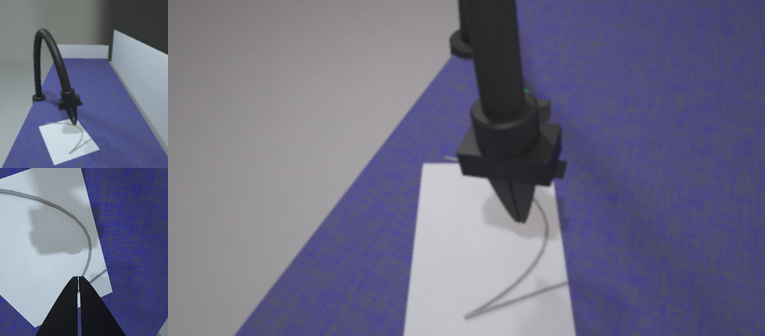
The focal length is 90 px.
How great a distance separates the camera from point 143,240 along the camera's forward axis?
20.3 centimetres

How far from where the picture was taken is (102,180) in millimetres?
137

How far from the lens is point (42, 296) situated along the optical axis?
7.40 inches

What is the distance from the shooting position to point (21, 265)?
0.497ft

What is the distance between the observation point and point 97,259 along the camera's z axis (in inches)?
7.47

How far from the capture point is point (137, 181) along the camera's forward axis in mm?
152

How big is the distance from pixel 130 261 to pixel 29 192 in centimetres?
22.7

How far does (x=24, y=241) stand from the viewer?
0.453 ft

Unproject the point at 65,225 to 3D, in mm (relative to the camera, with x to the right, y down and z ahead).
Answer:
(-31, -42, 146)

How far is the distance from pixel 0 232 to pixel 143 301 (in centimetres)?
38.7

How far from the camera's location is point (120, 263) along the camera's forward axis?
0.692 ft

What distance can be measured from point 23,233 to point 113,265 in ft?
0.60

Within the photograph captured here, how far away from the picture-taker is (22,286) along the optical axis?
0.17 metres

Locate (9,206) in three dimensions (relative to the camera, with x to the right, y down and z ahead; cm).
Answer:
(-10.0, -6.2, 11.6)

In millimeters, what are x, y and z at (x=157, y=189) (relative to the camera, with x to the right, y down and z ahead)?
(127, -109, 167)
